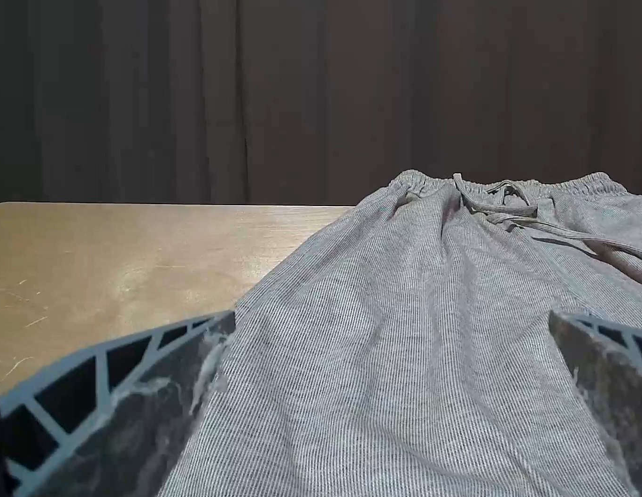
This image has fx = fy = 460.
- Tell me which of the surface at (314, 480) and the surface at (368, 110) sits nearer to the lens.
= surface at (314, 480)
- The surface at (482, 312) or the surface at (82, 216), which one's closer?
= surface at (482, 312)
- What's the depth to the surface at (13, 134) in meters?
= 1.178
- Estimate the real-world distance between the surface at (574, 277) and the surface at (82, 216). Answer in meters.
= 0.484
